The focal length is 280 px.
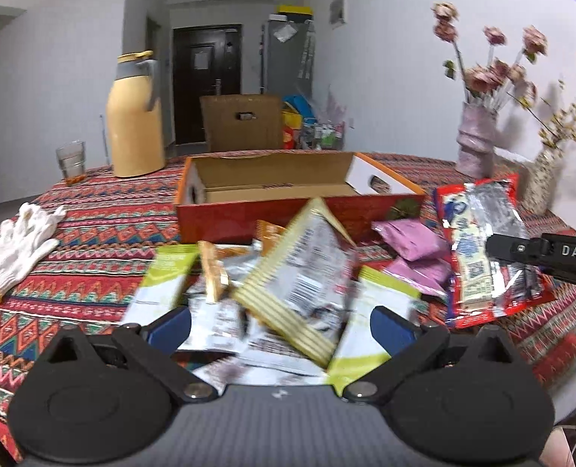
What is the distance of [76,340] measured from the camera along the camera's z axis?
6.8 cm

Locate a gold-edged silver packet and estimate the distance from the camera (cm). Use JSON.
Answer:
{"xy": [301, 274], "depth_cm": 21.7}

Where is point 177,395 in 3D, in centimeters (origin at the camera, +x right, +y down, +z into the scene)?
(-2.6, 3.8, 5.5)

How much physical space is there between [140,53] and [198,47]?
14.385ft

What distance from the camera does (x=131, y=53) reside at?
2.152 m

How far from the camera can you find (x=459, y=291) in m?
0.190

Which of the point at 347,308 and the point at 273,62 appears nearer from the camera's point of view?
the point at 347,308

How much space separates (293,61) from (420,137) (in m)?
2.153

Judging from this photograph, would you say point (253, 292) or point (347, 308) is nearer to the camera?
point (253, 292)

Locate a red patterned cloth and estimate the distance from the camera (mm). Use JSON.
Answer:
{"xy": [98, 229], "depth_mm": 371}

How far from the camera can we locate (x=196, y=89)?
13.574 feet

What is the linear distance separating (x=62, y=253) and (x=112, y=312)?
0.571 feet

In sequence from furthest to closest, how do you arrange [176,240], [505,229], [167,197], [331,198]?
[167,197] > [176,240] > [331,198] > [505,229]

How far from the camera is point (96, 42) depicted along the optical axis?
1.753 meters

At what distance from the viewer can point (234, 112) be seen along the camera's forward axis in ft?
3.927

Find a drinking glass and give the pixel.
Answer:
(72, 161)

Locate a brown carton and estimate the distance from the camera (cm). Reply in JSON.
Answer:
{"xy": [241, 120], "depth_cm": 121.1}

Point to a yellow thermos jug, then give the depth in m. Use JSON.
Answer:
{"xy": [135, 120], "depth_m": 0.542}

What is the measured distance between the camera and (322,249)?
0.253 meters

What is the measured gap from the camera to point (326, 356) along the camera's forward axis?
189 millimetres

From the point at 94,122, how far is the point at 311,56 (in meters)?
2.418

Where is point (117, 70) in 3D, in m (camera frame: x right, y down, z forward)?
(-0.405, -0.394, 0.497)

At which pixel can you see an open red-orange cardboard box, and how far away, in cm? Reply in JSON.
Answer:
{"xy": [286, 210], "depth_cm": 31.1}
